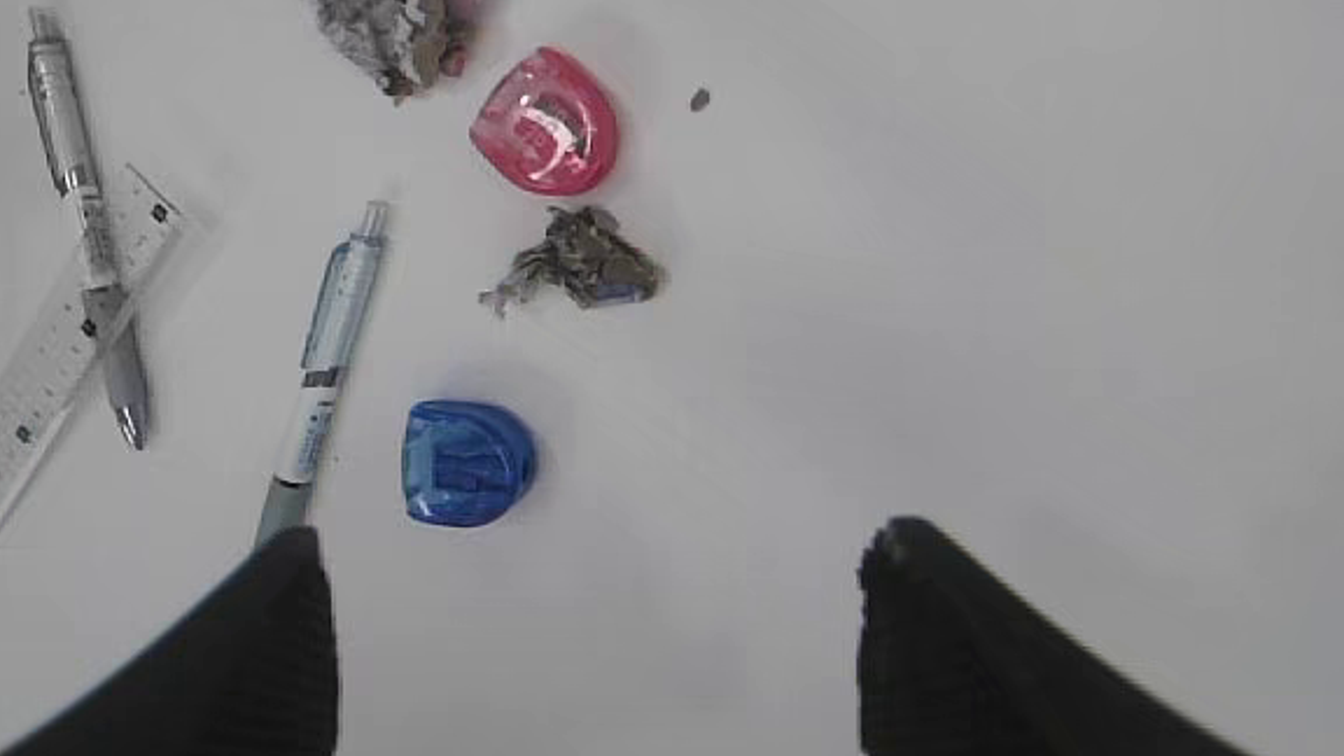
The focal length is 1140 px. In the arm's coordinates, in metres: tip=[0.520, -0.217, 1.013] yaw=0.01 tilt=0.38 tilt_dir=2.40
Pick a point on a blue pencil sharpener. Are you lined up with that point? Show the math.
Blue pencil sharpener: pixel (470, 453)
Going straight down, the gripper lands at: (787, 274)
Gap right in the image ≈ -0.093 m
Gap up in the image ≈ -0.056 m
Image right, in the arm's axes = (cos(yaw), sin(yaw)) = (cos(0.01), sin(0.01)) = (1.000, 0.010)
Image up, in the arm's axes = (-sin(yaw), cos(yaw)) = (-0.010, 1.000)
Move = gap right × image right + gap up × image up = -0.093 × (1.000, 0.010) + (-0.056) × (-0.010, 1.000) = (-0.092, -0.057) m
Goal = tip + move = (0.520, -0.217) + (-0.092, -0.057) = (0.428, -0.274) m
Distance to move = √((-0.092)² + (-0.057)²) = 0.108 m
Lined up (within 0.02 m)? 0.108 ≥ 0.02, so no
